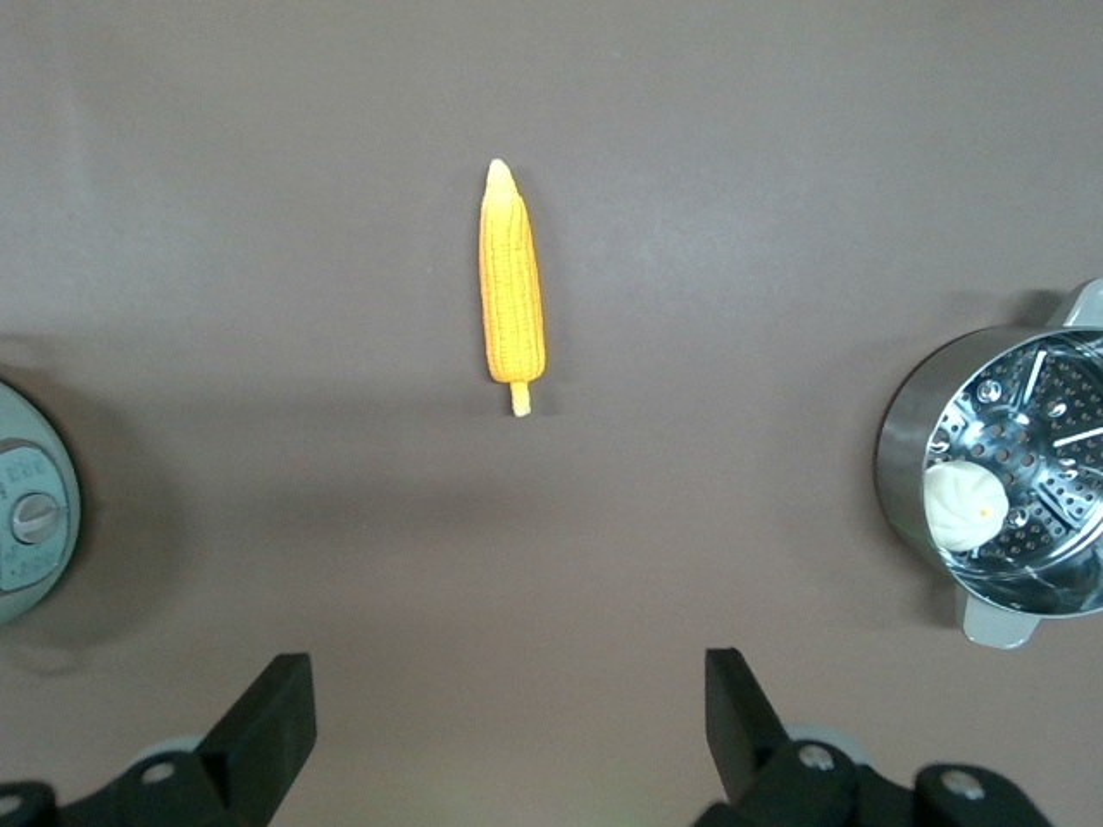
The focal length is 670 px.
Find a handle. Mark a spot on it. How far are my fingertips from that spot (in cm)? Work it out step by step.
Where the fingertips would meet: pixel (511, 659), depth ≈ 16.4 cm
Handle: pixel (993, 628), depth ≈ 56.5 cm
Forward = object depth - fingertip depth = 56.5 - 16.4 = 40.1 cm
Right of the fingertips ≈ 38.5 cm
Down from the fingertips ≈ 12.2 cm
Total distance = √(forward² + right² + down²) = √(40.1² + 38.5² + 12.2²) = 56.9 cm
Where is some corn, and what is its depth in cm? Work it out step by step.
Position in the image: (510, 310)
Edges: (499, 160), (520, 416)
Size in pixels = √((520 - 499)² + (416 - 160)²) = 257 px
Physical size ≈ 20.9 cm
Distance from the camera = focal length × physical size / size in pixels = 670 × 20.9 / 257 = 54.5 cm
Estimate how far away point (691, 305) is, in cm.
57.3
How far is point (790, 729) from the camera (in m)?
0.642
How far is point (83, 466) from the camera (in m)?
0.605
